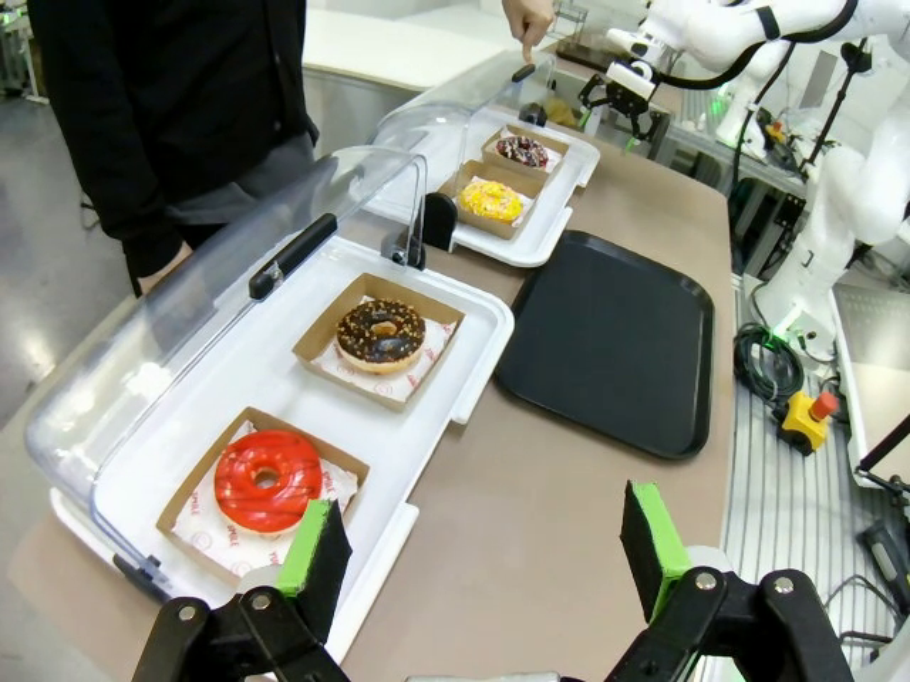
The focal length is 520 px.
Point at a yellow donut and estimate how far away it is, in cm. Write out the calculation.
Position in the image: (488, 199)
Edges: (460, 192), (521, 207)
Size in pixels = sqrt((521 - 460)^2 + (207 - 192)^2) = 63 px
True size ≈ 9.1 cm
Depth = focal length * true size / size in pixels = 520 * 9.1 / 63 = 75.1 cm
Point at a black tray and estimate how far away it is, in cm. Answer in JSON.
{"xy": [607, 351], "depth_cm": 61.0}
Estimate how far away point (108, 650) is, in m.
0.304
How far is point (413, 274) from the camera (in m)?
0.612
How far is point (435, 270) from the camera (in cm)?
66.1
